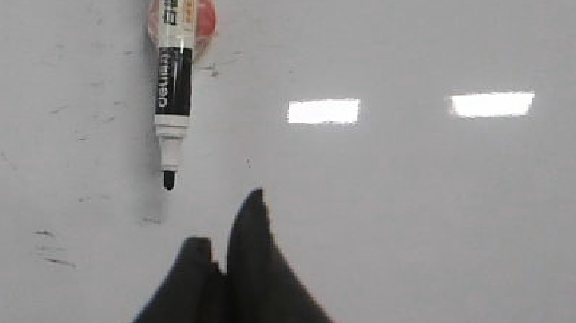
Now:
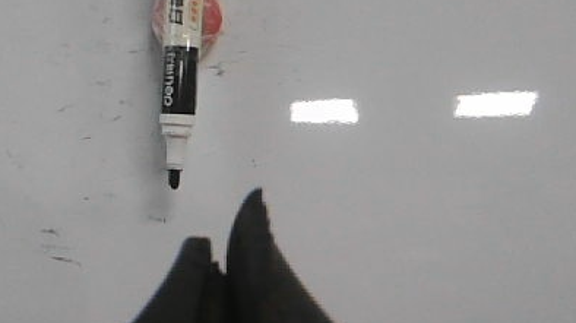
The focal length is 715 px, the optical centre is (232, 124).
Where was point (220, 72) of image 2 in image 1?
[214, 73]
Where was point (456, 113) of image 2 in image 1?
[451, 113]
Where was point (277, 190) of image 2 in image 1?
[275, 190]
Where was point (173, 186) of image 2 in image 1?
[168, 187]
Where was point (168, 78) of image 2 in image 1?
[163, 79]
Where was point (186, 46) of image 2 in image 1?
[180, 47]
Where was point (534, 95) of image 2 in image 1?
[530, 95]
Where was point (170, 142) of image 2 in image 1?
[165, 143]
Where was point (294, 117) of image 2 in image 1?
[290, 118]
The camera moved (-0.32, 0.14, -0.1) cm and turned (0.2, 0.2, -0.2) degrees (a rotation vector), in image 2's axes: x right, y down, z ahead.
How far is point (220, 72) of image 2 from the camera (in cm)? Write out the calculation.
Match in image 1: (214, 73)
Lens distortion: small
With the camera's turn undone = (214, 73) rotated by (-0.2, -0.2, 0.2) degrees = (212, 75)
Parallax in x = 212 - 220 = -8 px, too small to triangulate
Depth by eye ≈ 31.7 cm
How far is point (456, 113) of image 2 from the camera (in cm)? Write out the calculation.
Match in image 1: (451, 113)
Lens distortion: small
With the camera's turn undone = (451, 113) rotated by (-0.2, -0.2, 0.2) degrees = (448, 116)
Parallax in x = 448 - 456 = -8 px, too small to triangulate
Depth by eye ≈ 31.0 cm
